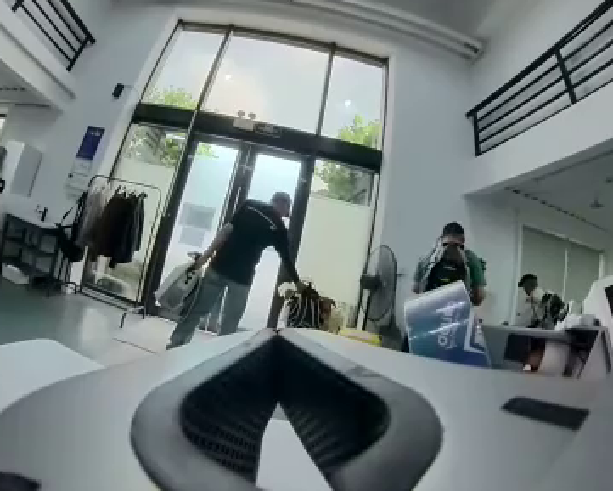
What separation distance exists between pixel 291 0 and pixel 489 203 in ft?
13.323

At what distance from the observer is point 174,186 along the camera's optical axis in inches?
111.73

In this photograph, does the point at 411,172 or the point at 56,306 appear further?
the point at 411,172

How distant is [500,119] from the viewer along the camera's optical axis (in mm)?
2770

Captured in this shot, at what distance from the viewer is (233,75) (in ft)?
10.034

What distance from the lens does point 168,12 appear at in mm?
2614

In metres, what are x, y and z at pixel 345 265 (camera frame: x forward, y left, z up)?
(3.198, -0.482, -0.255)

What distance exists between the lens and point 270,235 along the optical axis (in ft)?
6.711

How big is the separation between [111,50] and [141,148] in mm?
1732

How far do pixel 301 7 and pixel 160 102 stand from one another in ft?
8.414

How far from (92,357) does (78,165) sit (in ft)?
7.786

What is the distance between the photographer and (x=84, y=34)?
2.145 m

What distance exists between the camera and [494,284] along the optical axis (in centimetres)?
319.5

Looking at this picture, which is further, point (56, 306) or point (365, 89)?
point (365, 89)

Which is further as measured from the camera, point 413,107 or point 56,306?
point 413,107

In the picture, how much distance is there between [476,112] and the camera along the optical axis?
3.137 m

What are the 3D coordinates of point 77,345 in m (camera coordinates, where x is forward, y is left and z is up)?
(1.524, 1.747, -0.862)

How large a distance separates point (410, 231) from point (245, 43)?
363.1cm

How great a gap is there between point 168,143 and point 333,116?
2281mm

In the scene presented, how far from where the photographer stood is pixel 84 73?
7.728 feet

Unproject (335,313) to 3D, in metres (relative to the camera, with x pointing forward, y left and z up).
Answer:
(2.783, -0.314, -0.735)
